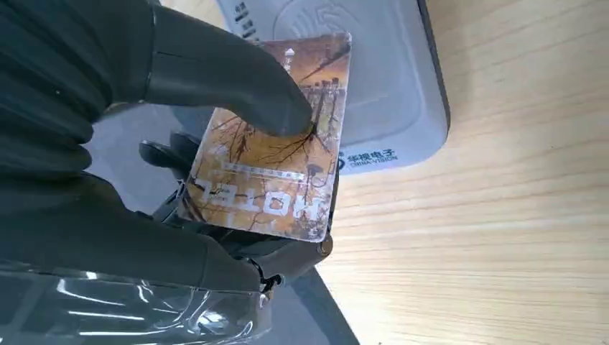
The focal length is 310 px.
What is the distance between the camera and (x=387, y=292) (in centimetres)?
26.2

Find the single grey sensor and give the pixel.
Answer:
(373, 78)

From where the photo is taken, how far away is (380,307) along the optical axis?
27.6cm

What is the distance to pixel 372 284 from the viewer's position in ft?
0.873

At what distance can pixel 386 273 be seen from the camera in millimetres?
252
